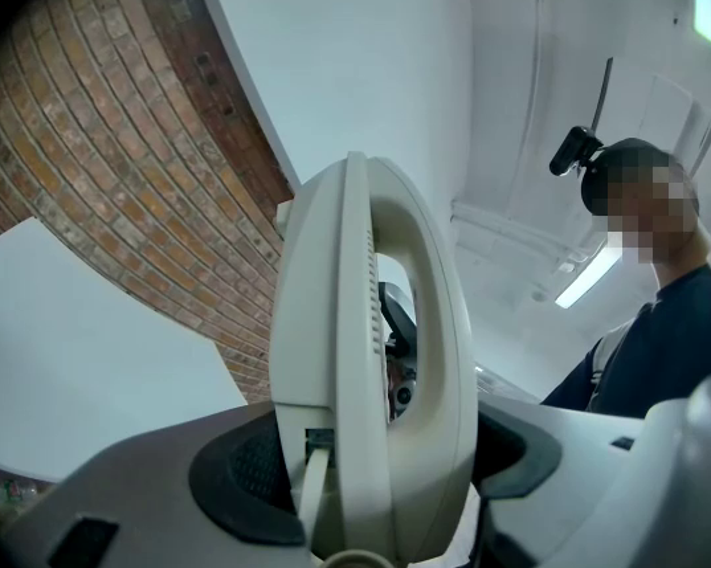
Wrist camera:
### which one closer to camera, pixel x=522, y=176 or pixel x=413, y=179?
Pixel x=413, y=179

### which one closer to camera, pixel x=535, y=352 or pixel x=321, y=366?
Pixel x=321, y=366

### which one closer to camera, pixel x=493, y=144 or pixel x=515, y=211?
Pixel x=493, y=144

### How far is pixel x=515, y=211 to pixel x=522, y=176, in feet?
1.3 feet

